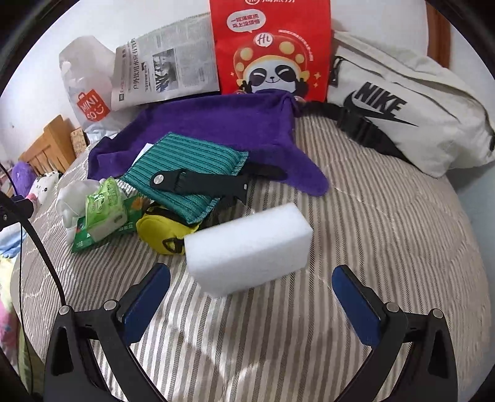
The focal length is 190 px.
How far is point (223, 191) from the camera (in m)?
0.158
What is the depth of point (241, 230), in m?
0.116
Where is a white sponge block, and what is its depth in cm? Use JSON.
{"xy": [247, 247], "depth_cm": 10.9}
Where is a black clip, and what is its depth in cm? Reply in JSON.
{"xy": [201, 182], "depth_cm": 16.0}
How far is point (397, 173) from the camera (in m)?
0.215
